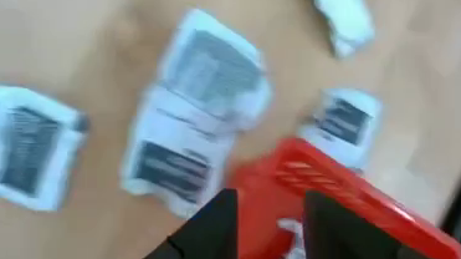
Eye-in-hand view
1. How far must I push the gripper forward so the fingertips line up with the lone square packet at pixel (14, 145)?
0.067 metres
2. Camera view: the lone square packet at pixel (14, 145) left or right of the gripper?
Left
